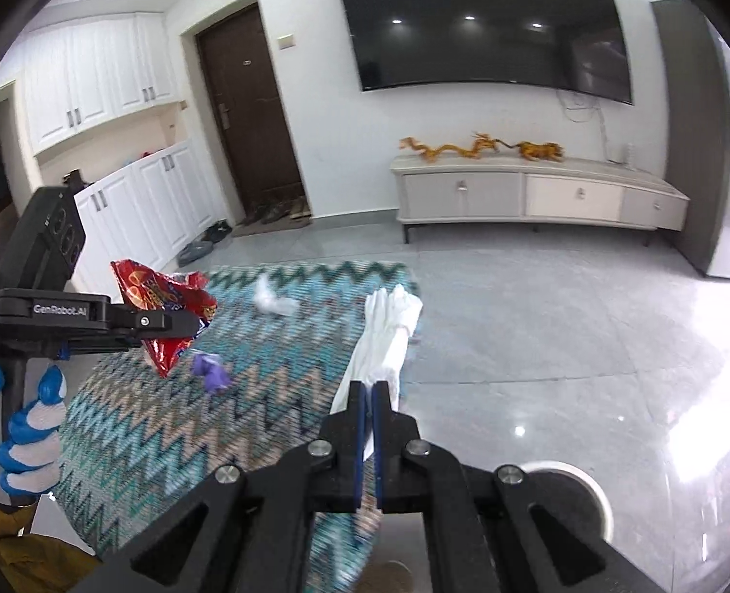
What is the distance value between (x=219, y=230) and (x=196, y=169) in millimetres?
613

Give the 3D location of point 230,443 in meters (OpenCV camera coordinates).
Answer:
(-0.140, 0.150, 0.258)

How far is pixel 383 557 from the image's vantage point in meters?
0.445

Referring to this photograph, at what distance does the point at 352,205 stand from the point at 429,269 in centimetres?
74.1

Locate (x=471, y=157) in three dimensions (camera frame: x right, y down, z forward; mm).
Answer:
(518, -691, 1288)

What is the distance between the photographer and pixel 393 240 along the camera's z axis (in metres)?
1.560

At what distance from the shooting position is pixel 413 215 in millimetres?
1400

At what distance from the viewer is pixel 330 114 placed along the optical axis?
141.5cm

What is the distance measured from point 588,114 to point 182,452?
1993 millimetres

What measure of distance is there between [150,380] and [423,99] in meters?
1.573

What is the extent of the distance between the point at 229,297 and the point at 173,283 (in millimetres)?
357

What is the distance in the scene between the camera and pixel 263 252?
5.928 feet

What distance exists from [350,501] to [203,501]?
0.123ft

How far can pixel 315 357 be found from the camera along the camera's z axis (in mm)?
337

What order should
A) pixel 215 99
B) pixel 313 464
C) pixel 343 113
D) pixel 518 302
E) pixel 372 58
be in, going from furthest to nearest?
pixel 215 99
pixel 343 113
pixel 372 58
pixel 518 302
pixel 313 464

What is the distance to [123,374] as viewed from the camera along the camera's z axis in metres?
0.374

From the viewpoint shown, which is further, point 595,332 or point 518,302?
point 518,302

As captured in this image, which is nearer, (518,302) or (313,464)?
(313,464)

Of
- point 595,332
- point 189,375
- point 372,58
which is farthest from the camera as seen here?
point 372,58

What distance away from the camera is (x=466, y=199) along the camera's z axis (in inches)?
50.88

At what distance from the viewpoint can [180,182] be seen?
1.949m

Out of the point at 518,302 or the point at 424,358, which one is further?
the point at 518,302

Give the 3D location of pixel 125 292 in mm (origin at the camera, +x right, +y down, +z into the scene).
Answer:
(-139, -5, 132)
